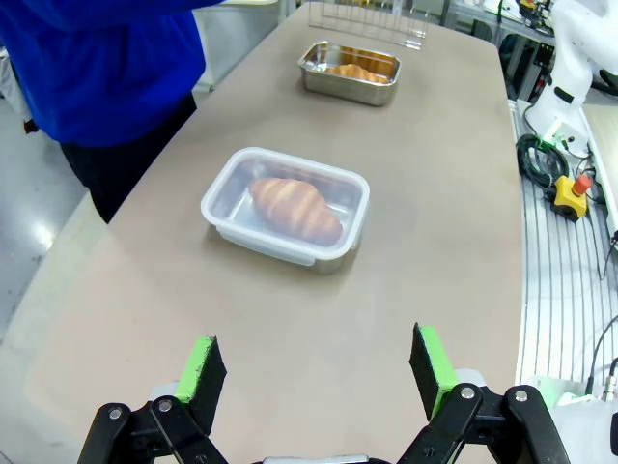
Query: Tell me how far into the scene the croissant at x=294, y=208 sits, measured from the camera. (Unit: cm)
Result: Around 44 cm
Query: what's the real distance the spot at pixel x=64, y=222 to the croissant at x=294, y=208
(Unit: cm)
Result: Around 172 cm
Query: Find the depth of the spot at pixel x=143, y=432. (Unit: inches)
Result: Around 3 in
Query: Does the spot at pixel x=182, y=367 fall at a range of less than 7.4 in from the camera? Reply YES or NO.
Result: NO
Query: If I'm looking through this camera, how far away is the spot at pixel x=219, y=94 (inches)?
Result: Around 25 in
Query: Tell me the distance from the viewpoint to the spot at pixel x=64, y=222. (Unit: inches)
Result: Around 61 in
